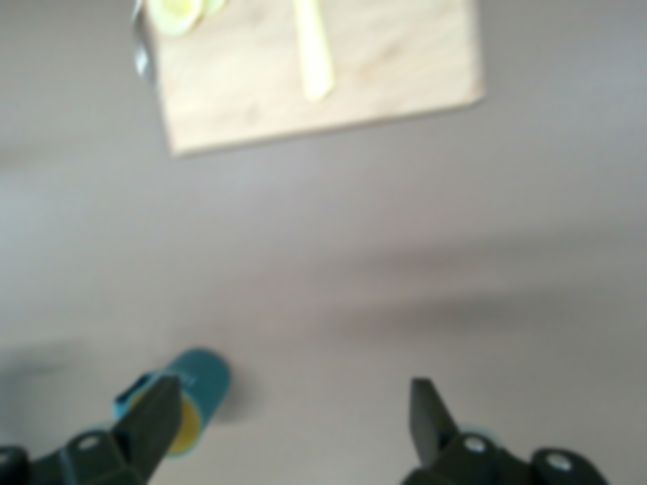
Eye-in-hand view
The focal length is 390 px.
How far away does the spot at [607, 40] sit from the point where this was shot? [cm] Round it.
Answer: 39
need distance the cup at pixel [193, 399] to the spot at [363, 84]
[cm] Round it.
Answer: 37
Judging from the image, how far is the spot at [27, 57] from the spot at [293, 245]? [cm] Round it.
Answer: 38
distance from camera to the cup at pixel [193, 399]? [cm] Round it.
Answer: 40
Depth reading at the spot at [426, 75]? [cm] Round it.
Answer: 40
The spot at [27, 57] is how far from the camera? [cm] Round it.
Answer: 45
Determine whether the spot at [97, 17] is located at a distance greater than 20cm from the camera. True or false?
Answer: true
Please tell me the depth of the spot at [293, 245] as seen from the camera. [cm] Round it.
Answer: 45
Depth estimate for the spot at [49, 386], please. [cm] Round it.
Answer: 51
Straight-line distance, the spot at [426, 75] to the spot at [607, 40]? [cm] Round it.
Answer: 18
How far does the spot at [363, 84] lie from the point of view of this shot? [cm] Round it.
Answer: 41
